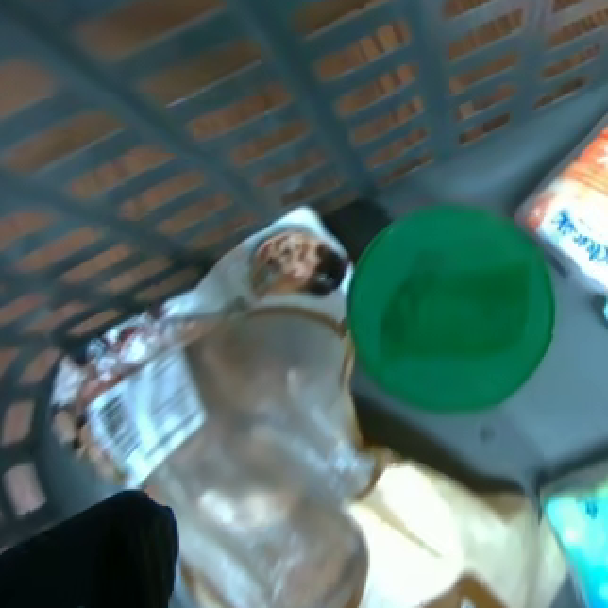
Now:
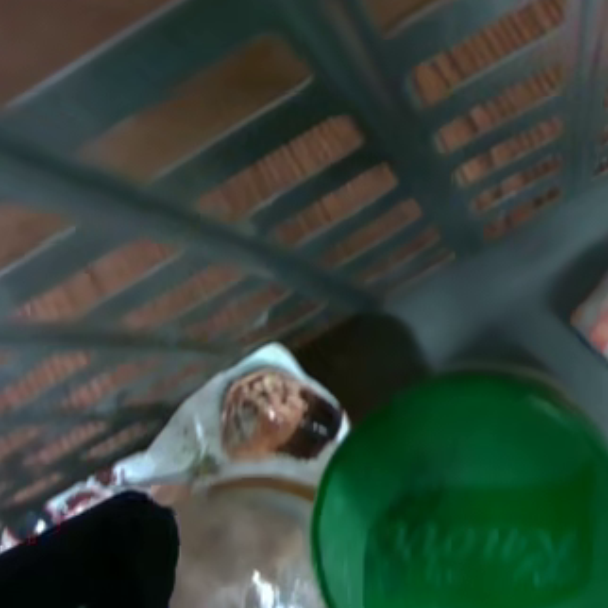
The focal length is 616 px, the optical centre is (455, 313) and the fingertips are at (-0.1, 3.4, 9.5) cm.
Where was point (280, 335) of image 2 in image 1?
[306, 202]
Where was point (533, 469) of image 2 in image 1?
[490, 263]
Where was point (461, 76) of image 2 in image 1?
[465, 7]
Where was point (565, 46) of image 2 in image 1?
out of view
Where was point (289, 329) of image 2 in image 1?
[313, 199]
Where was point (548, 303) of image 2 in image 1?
[498, 202]
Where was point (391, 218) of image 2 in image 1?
[406, 108]
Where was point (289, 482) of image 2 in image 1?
[307, 310]
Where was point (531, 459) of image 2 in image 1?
[490, 257]
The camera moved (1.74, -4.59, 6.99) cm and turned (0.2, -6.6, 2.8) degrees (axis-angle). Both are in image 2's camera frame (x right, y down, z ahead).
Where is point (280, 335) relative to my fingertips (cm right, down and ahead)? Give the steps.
Same point in image 1: (306, 202)
Lens distortion: small
Without the rotation = (306, 202) rotated by (-0.2, 6.6, -2.8) degrees = (374, 212)
Parallax in y = 212 - 335 = -123 px
Pixels from centre = 212 - 313 = -101 px
Depth = (focal length · move down - pixels from centre · move ahead) / parallax = (616 · (-4.59) - (-101) · 6.99) / (-123) = (-2827.44 - (-705.99)) / (-123) = -2121.45 / (-123) = 17.2 cm
Right of the camera = (x - centre x) · depth / focal length = (280 - 455) · 17.2 / 616 = -4.9 cm
Down from the camera = (y - centre y) · depth / focal length = (335 - 313) · 17.2 / 616 = 0.6 cm
Offset = (right, down, depth) - fingertips = (-4.9, 0.6, 17.2) - (-0.1, 3.4, 9.5) = (-4.8, -2.8, 7.7) cm
Between the fingers? no
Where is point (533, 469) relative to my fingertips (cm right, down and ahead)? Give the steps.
Same point in image 1: (490, 263)
Lens distortion: small
Without the rotation = (490, 263) rotated by (-0.2, 6.6, -2.8) degrees = (559, 261)
Parallax in y = 261 - 469 = -208 px
Pixels from centre = 261 - 313 = -52 px
Depth = (focal length · move down - pixels from centre · move ahead) / parallax = (616 · (-4.59) - (-52) · 6.99) / (-208) = (-2827.44 - (-363.48)) / (-208) = -2463.96 / (-208) = 11.8 cm
Right of the camera = (x - centre x) · depth / focal length = (533 - 455) · 11.8 / 616 = 1.5 cm
Down from the camera = (y - centre y) · depth / focal length = (469 - 313) · 11.8 / 616 = 3.0 cm
Offset = (right, down, depth) - fingertips = (1.5, 3.0, 11.8) - (-0.1, 3.4, 9.5) = (1.6, -0.4, 2.3) cm
Between the fingers? no
